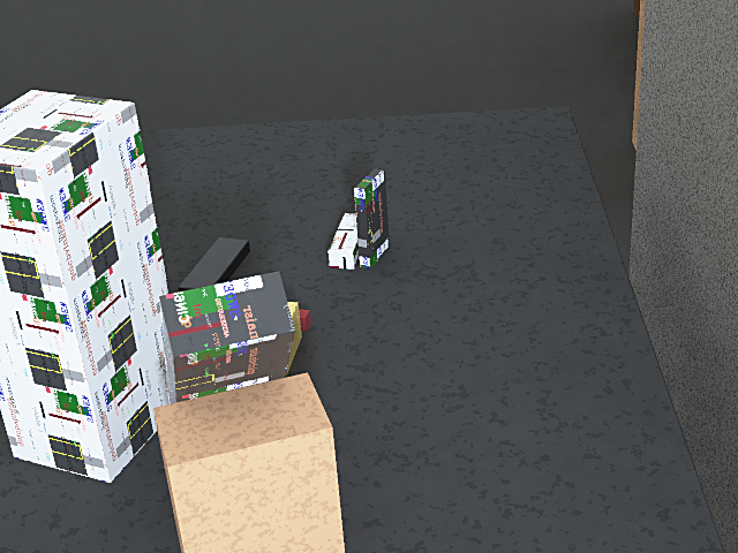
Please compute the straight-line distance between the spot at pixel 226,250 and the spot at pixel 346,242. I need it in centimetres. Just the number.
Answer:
11.1
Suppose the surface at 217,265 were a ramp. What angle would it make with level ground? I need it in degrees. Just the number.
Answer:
0
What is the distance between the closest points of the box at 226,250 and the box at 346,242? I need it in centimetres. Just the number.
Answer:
8.1
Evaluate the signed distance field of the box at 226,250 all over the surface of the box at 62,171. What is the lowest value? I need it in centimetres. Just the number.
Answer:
12.2
